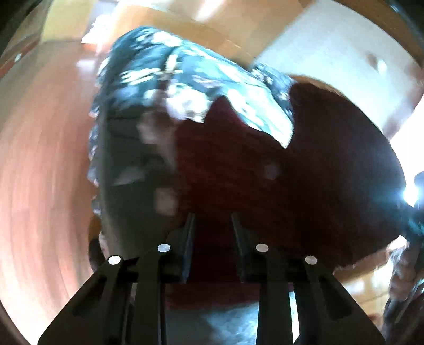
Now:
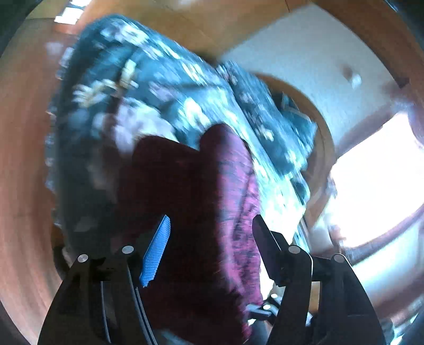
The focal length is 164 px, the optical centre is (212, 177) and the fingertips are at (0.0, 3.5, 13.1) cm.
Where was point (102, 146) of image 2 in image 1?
[154, 111]
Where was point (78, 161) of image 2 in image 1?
[128, 121]
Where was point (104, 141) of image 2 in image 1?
[156, 107]
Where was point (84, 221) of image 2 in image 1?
[128, 172]
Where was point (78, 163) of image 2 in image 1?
[128, 124]
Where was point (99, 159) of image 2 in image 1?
[150, 120]
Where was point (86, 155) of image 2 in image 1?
[137, 117]
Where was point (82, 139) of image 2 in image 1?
[133, 107]
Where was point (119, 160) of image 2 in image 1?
[171, 122]
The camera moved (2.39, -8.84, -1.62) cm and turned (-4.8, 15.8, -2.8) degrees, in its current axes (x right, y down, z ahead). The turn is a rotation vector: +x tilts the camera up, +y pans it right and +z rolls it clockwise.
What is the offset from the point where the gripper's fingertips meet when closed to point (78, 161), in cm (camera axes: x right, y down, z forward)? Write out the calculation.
In image 1: (128, 121)
Lens distortion: too large to triangulate
Estimated depth ≈ 19.1 cm
Right of the camera ≈ -20.8 cm
Down from the camera ≈ -2.5 cm
Offset = (right, down, depth) - fingertips = (-20.8, -2.5, 19.1) - (0.0, 3.5, 13.1) = (-20.8, -6.0, 6.0) cm
Between the fingers? no
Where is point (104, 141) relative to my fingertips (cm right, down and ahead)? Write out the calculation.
In image 1: (156, 107)
Lens distortion: large, but it has little effect on this depth
With the camera's turn undone = (156, 107) rotated by (4.8, -15.8, 2.8) degrees = (99, 73)
Shift in y = 73 - 141 = -68 px
Pixels from centre = 73 - 177 = -104 px
Depth = (focal length × move down - pixels from centre × move ahead) / shift = (164 × (-8.84) - (-104) × (-1.62)) / (-68) = (-1449.76 - 168.48) / (-68) = -1618.24 / (-68) = 23.8 cm
Right of the camera ≈ -18.9 cm
Down from the camera ≈ -6.4 cm
Offset = (right, down, depth) - fingertips = (-18.9, -6.4, 23.8) - (0.0, 3.5, 13.1) = (-18.9, -9.9, 10.7) cm
Between the fingers? no
